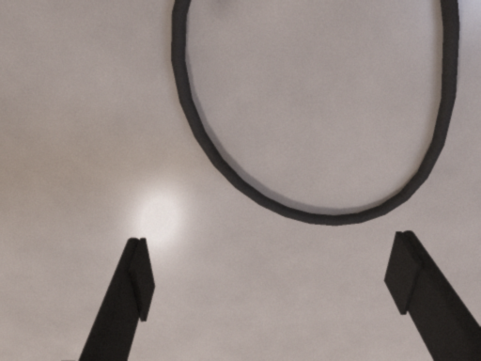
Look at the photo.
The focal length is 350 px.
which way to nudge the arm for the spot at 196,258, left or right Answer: Left
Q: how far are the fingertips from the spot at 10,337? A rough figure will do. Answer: 256 mm
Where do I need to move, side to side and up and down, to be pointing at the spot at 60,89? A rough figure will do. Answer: Left: 97 mm, then up: 37 mm
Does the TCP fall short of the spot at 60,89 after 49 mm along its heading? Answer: Yes
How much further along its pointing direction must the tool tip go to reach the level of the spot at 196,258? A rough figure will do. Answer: 85 mm
